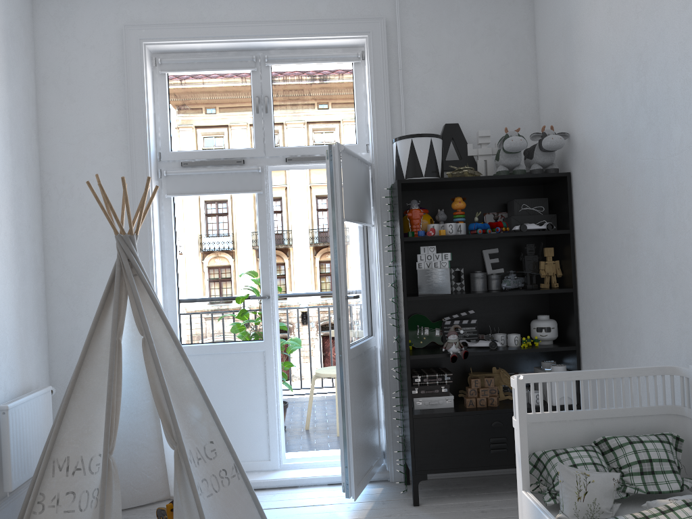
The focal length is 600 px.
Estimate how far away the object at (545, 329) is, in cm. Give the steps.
Edge pixels: (544, 314), (544, 344)
Physical span ≈ 16.1 cm
Span in pixels = 344 − 314 = 30 px
Depth = focal length × physical span / span in pixels = 600 × 16.1 / 30 = 322.0 cm
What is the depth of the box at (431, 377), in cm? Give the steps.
Edge pixels: (411, 377), (452, 375)
Physical span ≈ 22.3 cm
Span in pixels = √((452 − 411)² + (377 − 375)²) = 41 px
Depth = focal length × physical span / span in pixels = 600 × 22.3 / 41 = 326.3 cm
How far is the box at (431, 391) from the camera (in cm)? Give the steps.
Edge pixels: (411, 392), (449, 389)
Physical span ≈ 20.7 cm
Span in pixels = √((449 − 411)² + (392 − 389)²) = 38 px
Depth = focal length × physical span / span in pixels = 600 × 20.7 / 38 = 326.8 cm
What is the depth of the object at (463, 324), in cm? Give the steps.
Edge pixels: (442, 326), (477, 326)
Physical span ≈ 19.6 cm
Span in pixels = 477 − 442 = 35 px
Depth = focal length × physical span / span in pixels = 600 × 19.6 / 35 = 336.0 cm
